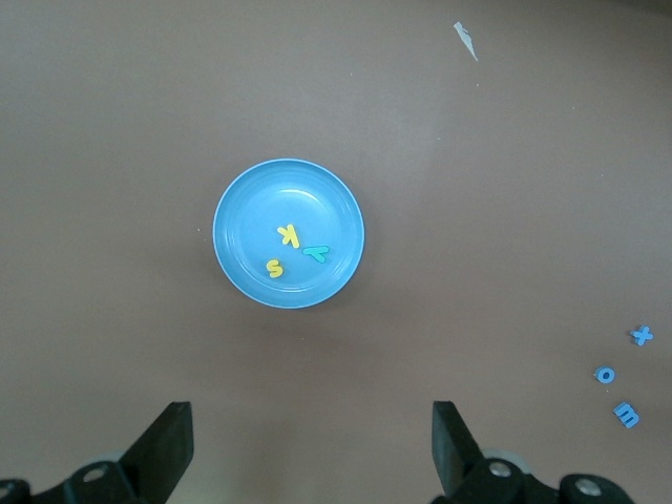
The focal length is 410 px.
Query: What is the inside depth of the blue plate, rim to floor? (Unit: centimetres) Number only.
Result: 2.0
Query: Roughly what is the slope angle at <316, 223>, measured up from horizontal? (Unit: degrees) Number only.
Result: 0
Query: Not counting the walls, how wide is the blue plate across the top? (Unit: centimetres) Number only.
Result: 18.6
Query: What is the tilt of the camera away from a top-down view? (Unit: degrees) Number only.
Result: 9
